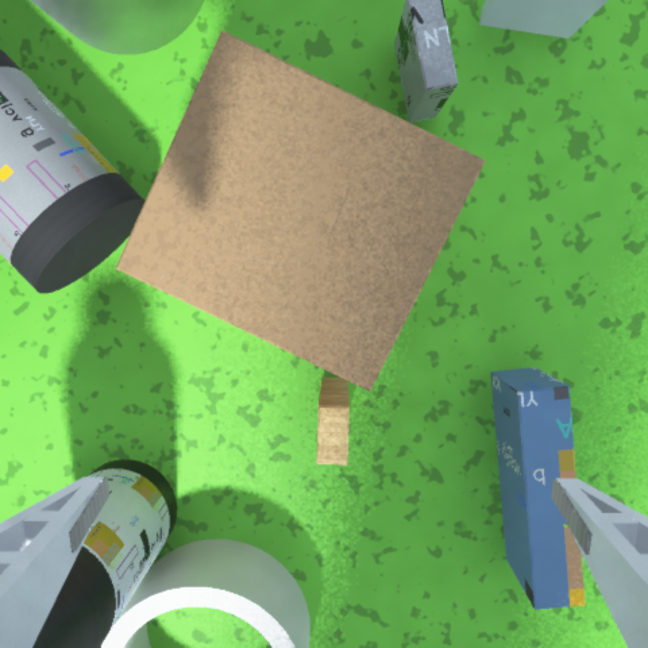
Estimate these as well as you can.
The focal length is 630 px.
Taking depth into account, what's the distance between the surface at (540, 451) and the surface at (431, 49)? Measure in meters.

0.168

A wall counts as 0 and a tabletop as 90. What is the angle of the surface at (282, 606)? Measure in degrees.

0

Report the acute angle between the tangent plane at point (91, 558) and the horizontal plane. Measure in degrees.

89

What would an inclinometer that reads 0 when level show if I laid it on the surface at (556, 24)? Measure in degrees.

90

